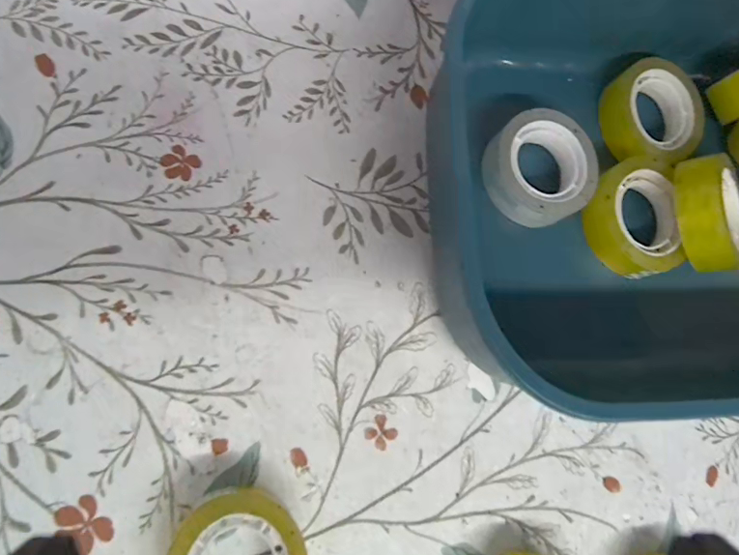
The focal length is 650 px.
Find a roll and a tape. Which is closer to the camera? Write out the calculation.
Roll: at (548, 129), depth ≈ 29.0 cm
Tape: at (239, 548), depth ≈ 23.3 cm
Compare the depths: 23.3 < 29.0
Answer: tape
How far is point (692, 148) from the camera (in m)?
0.304
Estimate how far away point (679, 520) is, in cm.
27.1
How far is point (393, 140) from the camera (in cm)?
28.8
